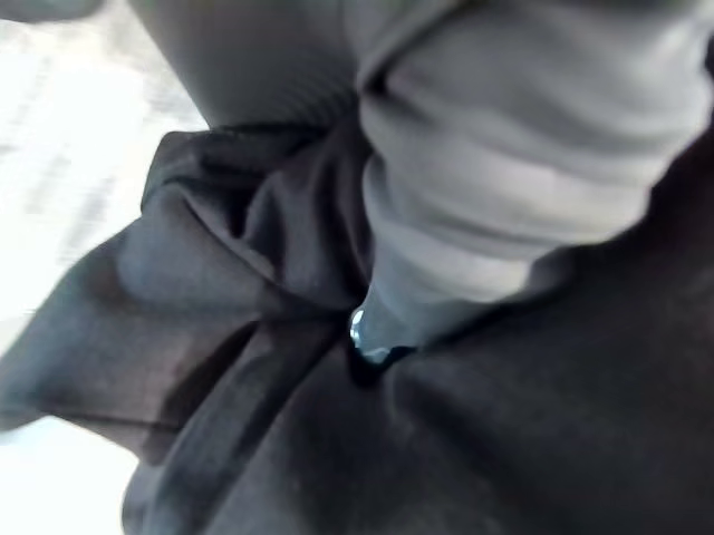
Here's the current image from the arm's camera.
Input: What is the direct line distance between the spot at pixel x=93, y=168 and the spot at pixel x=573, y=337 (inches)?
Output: 20in
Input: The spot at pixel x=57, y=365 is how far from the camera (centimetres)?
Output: 10cm
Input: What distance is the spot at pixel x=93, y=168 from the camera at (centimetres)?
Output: 40cm
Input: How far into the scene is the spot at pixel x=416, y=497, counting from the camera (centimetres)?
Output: 6cm
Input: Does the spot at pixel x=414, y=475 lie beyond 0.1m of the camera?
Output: No
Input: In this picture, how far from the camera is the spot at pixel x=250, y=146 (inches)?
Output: 4in
